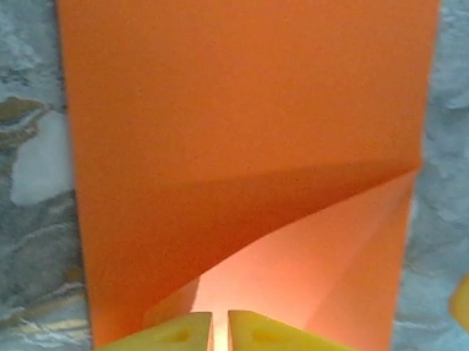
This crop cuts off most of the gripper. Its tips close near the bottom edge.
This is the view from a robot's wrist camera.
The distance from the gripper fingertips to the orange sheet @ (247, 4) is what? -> roughly 67 mm
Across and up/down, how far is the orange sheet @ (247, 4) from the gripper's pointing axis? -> 6 mm to the right / 57 mm up
